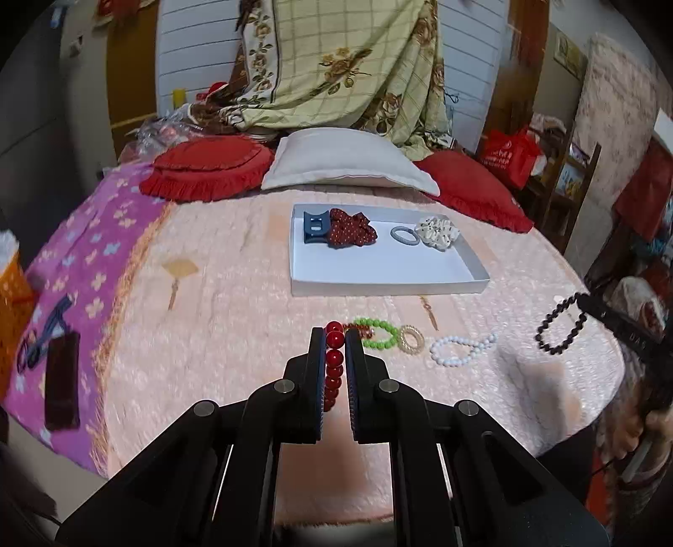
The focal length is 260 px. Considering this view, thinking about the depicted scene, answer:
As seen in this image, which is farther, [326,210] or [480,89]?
[480,89]

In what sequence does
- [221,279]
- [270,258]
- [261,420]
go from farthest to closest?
[270,258]
[221,279]
[261,420]

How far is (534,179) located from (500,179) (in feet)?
0.68

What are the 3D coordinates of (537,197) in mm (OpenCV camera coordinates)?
(1031, -393, 967)

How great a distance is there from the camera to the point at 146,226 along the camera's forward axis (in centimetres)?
44.2

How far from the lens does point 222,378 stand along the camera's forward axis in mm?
257

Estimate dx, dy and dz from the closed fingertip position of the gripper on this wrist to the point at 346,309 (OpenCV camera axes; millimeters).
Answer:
(18, 12, 222)

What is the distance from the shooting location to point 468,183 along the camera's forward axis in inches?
24.85

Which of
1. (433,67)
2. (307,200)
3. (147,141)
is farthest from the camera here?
(433,67)

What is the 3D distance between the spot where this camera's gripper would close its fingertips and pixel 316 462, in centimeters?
16.7

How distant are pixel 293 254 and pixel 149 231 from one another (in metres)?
0.32

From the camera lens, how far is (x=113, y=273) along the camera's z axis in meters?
0.34

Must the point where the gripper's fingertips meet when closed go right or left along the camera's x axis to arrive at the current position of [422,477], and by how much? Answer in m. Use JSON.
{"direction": "right", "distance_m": 0.019}

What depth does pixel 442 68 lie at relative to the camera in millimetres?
800

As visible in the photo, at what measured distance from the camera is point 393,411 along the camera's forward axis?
66 millimetres

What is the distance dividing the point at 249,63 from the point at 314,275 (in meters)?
0.97

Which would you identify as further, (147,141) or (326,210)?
(147,141)

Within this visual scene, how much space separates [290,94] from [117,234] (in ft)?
2.76

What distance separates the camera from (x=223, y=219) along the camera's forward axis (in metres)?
0.47

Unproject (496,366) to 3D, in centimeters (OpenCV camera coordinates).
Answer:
(23.5, 13.0, 30.3)

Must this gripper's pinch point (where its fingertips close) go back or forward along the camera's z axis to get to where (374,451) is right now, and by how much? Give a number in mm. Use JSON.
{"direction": "forward", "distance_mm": 89}

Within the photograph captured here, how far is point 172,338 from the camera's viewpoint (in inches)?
11.02

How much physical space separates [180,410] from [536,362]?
50.2cm

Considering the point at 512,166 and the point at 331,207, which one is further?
the point at 512,166

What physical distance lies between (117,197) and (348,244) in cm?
63.8

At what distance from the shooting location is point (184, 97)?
85.5 centimetres

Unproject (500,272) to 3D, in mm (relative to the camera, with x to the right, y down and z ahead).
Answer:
(349, -8, 461)
